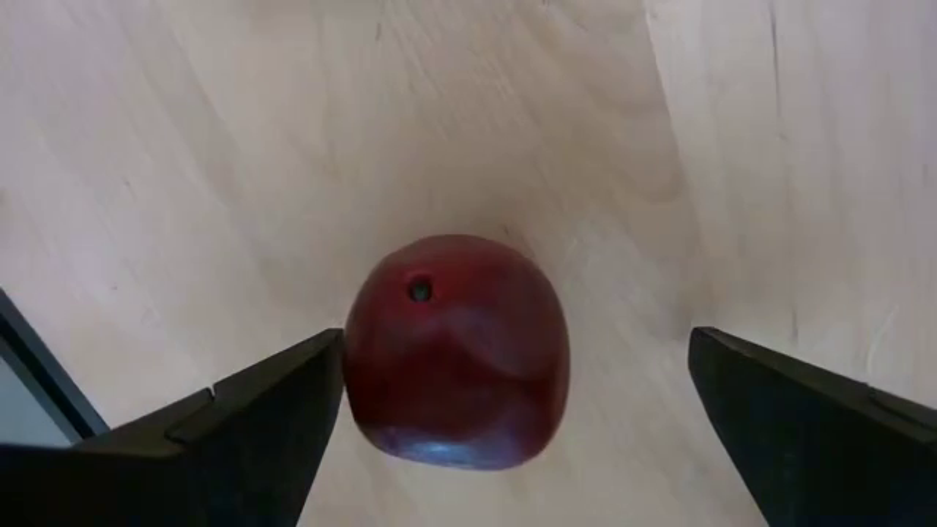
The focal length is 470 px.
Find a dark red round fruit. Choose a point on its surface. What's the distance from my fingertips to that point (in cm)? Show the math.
Where the fingertips would meet: pixel (516, 346), depth ≈ 10.9 cm
Dark red round fruit: pixel (457, 352), depth ≈ 7.7 cm
Ahead = object depth − fingertip depth = 7.7 − 10.9 = -3.2 cm
Right of the fingertips ≈ -1.3 cm
Down from the fingertips ≈ -0.5 cm
Distance = √(ahead² + right² + down²) = √((-3.2)² + (-1.3)² + (-0.5)²) = 3.5 cm
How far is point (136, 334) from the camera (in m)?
0.132
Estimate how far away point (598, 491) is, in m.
0.128
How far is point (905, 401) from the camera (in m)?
0.069
